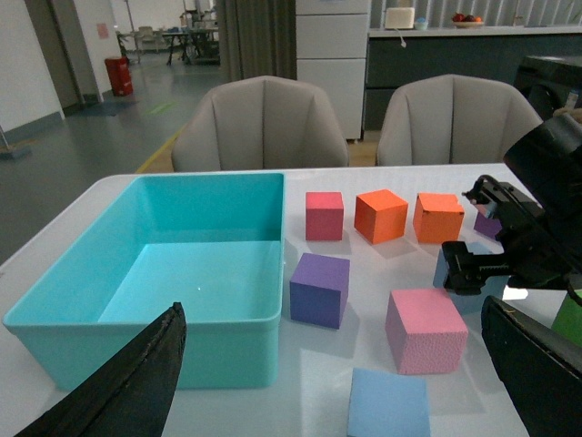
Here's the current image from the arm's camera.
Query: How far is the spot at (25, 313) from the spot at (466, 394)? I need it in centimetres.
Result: ~41.9 cm
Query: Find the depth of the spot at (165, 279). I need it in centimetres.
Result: ~51.5 cm
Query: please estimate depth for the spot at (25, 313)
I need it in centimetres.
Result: ~32.6 cm
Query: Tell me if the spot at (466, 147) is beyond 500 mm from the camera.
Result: Yes
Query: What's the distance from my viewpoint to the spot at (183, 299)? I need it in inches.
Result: ~18.8 in
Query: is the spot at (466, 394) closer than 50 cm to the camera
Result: Yes
